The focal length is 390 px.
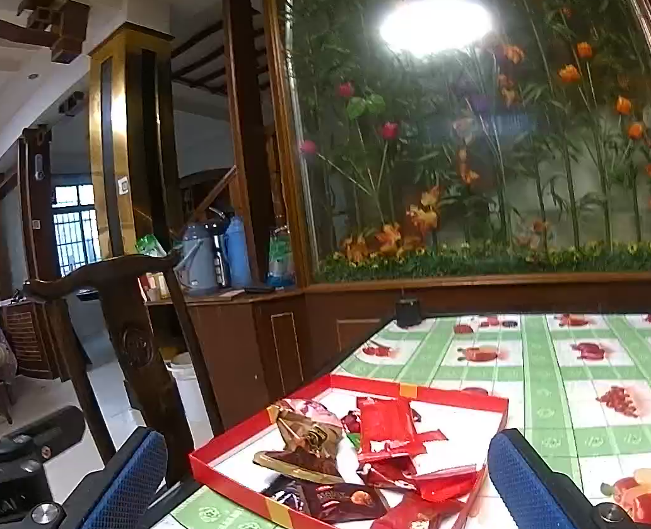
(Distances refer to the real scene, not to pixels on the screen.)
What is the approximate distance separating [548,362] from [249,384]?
1445 millimetres

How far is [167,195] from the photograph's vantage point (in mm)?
2277

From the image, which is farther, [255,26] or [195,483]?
[255,26]

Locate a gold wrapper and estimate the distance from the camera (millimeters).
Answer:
(306, 435), 350 millimeters

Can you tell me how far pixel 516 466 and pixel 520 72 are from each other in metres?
1.685

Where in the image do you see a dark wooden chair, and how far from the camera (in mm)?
(139, 337), 746 mm

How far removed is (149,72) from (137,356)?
217.0 cm

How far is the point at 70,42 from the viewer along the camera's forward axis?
65.71 inches

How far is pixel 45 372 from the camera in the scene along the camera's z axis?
3014 mm

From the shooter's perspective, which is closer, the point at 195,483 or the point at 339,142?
the point at 195,483

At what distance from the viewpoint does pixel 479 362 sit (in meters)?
0.594

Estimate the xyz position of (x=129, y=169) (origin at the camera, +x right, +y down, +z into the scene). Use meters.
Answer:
(-1.137, -0.589, 2.026)

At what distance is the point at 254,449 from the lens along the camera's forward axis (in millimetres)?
391

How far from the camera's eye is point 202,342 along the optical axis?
1.836 metres

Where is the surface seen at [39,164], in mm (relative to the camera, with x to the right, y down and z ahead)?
(-2726, -1068, 2920)

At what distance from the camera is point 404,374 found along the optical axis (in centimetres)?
59.4

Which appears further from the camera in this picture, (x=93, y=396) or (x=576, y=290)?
(x=576, y=290)

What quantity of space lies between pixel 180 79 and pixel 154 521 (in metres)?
4.368

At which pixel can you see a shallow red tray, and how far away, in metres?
(495,408), 0.408 metres

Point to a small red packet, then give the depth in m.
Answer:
[416,520], 0.243 m

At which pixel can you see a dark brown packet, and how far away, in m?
(347,501), 0.276 m

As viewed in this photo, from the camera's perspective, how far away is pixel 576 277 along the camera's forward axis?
1.277 meters
